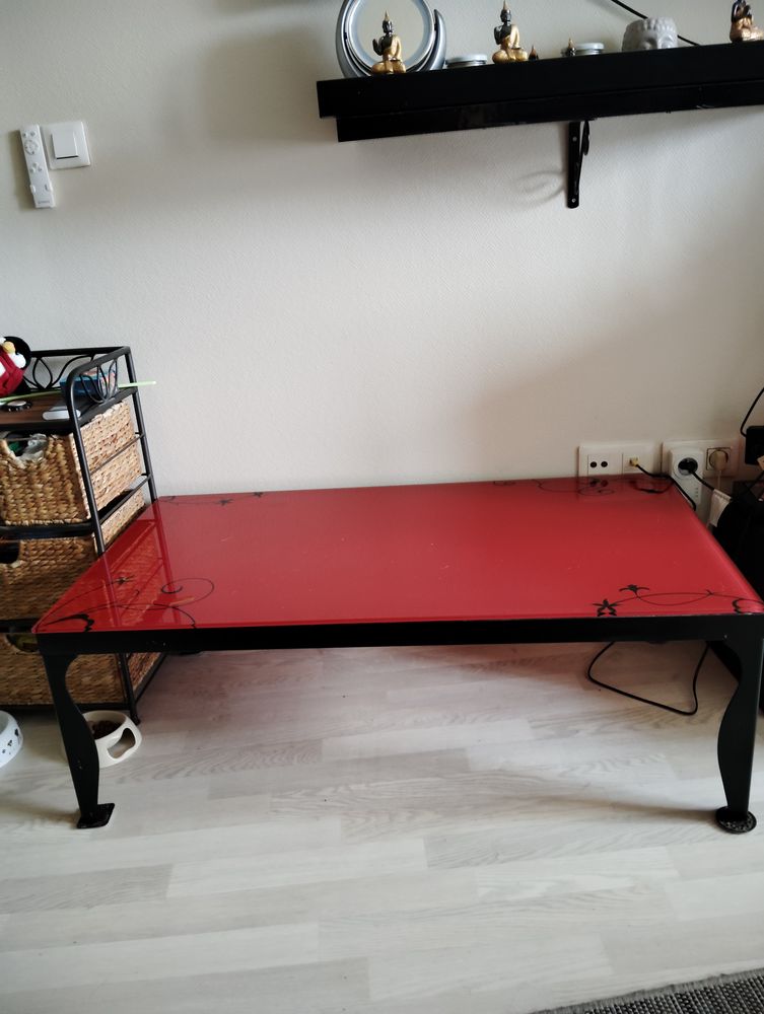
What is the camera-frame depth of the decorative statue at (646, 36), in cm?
138.8
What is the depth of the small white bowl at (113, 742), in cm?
159.7
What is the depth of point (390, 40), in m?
1.34
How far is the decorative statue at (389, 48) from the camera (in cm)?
135.7
